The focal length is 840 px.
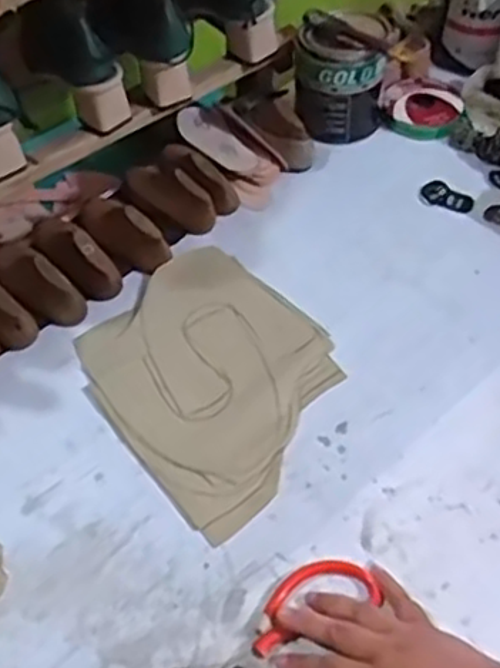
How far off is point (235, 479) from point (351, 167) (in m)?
0.431

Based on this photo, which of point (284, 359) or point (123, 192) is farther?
point (123, 192)

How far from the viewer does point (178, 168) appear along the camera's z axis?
0.928 meters

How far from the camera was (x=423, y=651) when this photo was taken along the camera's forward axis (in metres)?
0.634

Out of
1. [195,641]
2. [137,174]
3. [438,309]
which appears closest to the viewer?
[195,641]

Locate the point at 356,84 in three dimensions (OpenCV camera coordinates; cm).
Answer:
(12.5, -29.1, 95.8)

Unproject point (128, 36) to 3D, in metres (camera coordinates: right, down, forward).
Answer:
(-0.131, -0.322, 0.880)

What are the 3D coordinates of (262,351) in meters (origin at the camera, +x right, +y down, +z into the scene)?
(0.013, 0.016, 0.835)

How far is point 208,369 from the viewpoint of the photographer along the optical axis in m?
0.827

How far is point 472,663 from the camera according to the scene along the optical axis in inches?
24.68

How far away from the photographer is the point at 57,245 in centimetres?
88.6

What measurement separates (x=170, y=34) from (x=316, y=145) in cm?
24.9

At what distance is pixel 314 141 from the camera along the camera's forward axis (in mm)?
1000

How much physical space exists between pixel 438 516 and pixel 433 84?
0.580 m

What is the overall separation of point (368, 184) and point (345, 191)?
0.097 ft

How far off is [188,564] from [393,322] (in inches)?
12.34

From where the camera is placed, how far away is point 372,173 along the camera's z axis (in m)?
0.995

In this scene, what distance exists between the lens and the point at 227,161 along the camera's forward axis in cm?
99.4

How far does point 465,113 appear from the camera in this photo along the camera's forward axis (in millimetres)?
1026

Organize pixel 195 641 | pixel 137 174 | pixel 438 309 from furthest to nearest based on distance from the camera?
pixel 137 174 > pixel 438 309 > pixel 195 641

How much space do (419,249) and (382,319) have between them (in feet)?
0.396

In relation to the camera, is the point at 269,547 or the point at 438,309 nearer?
the point at 269,547

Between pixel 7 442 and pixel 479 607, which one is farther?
pixel 7 442
